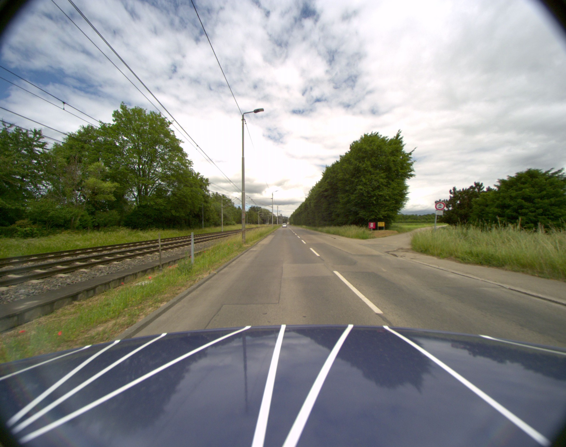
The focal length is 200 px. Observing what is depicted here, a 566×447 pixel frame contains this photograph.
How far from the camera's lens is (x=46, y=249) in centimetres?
1283

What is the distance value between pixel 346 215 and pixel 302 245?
57.0ft

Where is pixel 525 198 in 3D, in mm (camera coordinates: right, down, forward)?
(14772, -1662, 12176)

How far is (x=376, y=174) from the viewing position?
877 inches

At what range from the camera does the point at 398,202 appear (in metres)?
23.3

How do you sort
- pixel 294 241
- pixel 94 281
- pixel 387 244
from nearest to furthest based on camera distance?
pixel 94 281 → pixel 387 244 → pixel 294 241

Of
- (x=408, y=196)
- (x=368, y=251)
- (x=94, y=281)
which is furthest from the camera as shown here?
(x=408, y=196)

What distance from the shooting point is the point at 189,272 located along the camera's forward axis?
6.02 metres

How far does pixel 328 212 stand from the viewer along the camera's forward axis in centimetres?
3872

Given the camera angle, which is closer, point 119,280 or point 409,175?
point 119,280

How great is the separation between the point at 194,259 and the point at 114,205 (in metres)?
25.4

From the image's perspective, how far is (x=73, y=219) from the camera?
64.9ft

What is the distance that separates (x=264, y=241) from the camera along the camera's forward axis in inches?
718

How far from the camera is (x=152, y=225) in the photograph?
1237 inches

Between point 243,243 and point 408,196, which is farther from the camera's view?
point 408,196

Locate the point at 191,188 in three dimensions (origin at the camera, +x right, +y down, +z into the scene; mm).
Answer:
(-15670, -6209, 33524)

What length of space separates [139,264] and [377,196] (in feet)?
72.8

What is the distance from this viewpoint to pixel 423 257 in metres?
9.68

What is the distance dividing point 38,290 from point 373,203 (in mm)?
26932

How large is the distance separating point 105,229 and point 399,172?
118ft

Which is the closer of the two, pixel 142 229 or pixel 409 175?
pixel 409 175

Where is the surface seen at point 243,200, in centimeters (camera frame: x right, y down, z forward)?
(-266, -167, 1311)

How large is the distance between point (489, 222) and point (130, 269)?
2387cm
